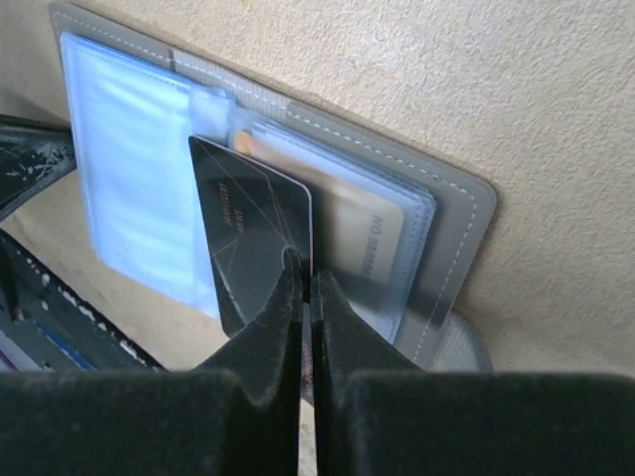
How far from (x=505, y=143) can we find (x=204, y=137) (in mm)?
88

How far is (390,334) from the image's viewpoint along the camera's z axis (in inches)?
6.16

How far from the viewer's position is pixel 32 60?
0.20 meters

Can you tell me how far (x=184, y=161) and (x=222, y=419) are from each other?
0.476 ft

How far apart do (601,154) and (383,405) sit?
8.9 cm

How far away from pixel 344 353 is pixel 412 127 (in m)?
0.06

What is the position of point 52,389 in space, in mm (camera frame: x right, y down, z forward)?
(-17, 10, 34)

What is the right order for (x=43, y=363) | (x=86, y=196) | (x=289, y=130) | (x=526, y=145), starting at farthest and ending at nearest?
(x=43, y=363) > (x=86, y=196) > (x=289, y=130) > (x=526, y=145)

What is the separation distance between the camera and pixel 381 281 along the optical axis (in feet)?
0.49

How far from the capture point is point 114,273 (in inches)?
10.23

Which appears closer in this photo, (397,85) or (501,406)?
(501,406)

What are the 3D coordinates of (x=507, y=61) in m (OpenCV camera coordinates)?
(0.038, -0.035, 0.103)

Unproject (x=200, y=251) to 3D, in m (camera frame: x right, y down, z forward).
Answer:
(-0.042, 0.005, 0.188)

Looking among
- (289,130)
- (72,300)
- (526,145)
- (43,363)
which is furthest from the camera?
(43,363)

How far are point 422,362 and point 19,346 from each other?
0.37 m

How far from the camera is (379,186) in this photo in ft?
0.43

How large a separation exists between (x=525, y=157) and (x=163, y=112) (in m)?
0.11

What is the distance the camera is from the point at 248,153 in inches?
5.96

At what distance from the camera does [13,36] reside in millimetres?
205

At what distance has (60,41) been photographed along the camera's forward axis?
0.570ft

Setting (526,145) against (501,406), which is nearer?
(501,406)

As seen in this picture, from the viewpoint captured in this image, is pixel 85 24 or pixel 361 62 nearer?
pixel 361 62

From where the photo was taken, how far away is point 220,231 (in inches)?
6.81
